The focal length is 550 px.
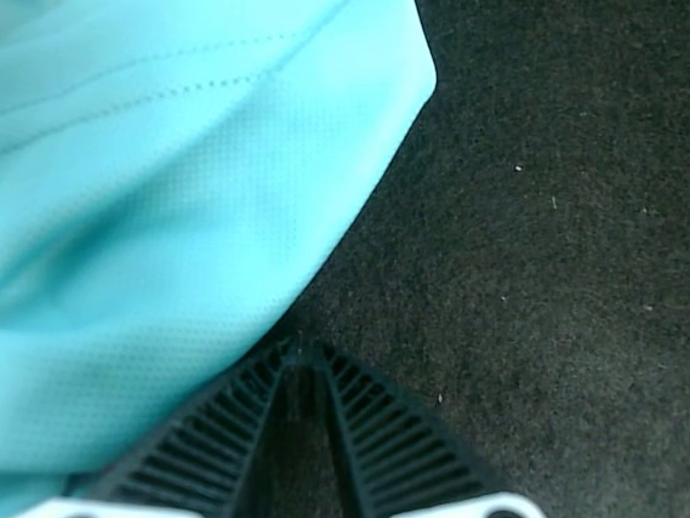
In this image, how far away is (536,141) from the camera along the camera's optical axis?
0.522 feet

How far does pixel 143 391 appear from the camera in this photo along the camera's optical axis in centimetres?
11.4

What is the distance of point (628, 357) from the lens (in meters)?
0.152

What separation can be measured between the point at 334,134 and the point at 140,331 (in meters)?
0.064

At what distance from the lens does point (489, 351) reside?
0.151 m

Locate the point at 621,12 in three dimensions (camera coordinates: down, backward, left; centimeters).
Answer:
(-7.3, -16.7, -8.2)

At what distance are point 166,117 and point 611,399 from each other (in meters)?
0.134

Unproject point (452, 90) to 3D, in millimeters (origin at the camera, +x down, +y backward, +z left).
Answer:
(-49, -162, -31)

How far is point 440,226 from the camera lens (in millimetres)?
156

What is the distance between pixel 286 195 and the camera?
0.129 m

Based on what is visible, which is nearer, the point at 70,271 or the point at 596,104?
the point at 70,271

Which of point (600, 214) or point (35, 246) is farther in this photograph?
point (600, 214)

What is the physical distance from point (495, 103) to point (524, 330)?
0.214 ft

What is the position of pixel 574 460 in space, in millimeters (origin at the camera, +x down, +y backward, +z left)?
(53, -148, -61)

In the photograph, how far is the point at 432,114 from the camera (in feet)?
0.528

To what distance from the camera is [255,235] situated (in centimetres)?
12.5

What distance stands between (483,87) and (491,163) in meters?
0.023

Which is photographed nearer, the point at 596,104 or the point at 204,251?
the point at 204,251

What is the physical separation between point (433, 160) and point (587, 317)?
0.061m

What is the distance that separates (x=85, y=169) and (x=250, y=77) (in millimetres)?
43

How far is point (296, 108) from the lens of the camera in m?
0.133
